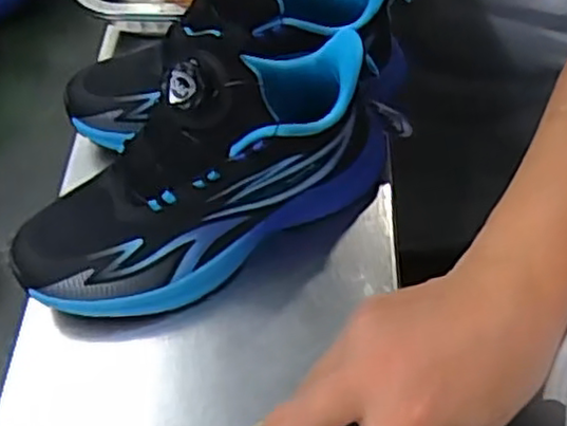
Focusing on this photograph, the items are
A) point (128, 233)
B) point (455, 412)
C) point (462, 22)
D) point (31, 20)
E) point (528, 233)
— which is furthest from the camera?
point (462, 22)

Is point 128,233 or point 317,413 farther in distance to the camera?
point 128,233

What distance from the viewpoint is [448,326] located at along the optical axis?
0.878 feet

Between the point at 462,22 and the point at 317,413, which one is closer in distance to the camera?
the point at 317,413

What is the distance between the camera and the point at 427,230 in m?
1.150

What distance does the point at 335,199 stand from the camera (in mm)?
492

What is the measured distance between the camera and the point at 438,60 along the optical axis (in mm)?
1012

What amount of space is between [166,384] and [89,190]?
0.413ft

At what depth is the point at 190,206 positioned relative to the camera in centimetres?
43.7

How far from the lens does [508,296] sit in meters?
0.275

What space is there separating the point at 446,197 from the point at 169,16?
2.211ft

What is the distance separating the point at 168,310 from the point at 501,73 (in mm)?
752

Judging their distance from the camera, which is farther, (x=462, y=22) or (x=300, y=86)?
(x=462, y=22)

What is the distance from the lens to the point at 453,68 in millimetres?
1023

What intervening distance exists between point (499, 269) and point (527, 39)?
0.777m

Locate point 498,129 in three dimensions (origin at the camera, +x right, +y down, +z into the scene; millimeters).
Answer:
(351, -135, 1088)

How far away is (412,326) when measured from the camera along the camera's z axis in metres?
0.271

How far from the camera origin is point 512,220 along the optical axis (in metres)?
0.296

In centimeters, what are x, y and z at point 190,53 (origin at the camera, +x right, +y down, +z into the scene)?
(-5.1, -9.2, 41.0)

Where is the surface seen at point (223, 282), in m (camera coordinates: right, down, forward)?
(-0.037, 0.045, 0.480)

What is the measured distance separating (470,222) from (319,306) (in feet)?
2.453

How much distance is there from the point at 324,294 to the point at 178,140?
0.444 ft

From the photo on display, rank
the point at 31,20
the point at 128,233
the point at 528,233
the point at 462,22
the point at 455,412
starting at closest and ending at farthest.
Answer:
1. the point at 455,412
2. the point at 528,233
3. the point at 128,233
4. the point at 31,20
5. the point at 462,22
